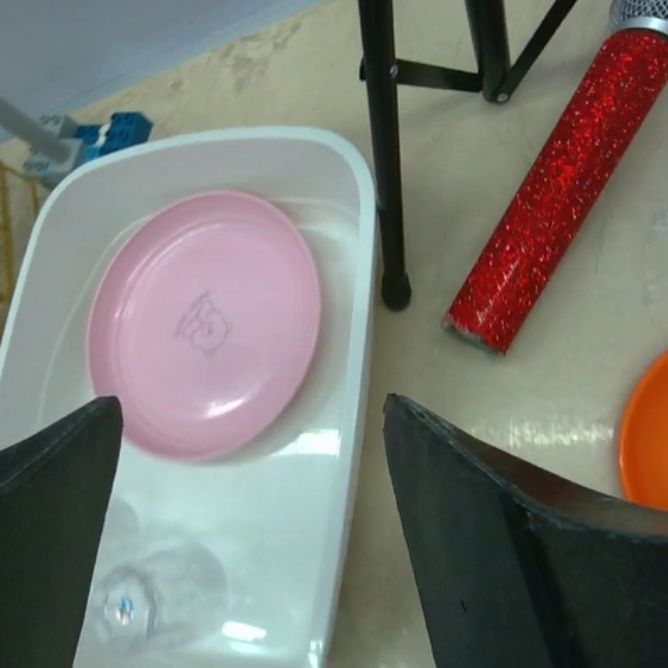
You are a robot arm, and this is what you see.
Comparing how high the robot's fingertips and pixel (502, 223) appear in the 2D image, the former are lower.
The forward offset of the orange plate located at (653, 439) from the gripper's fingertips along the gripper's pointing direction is 5.4 cm.
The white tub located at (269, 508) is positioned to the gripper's right.
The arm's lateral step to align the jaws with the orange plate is 20.0 cm right.
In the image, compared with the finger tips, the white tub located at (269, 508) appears lower.
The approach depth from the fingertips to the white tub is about 6.6 cm.
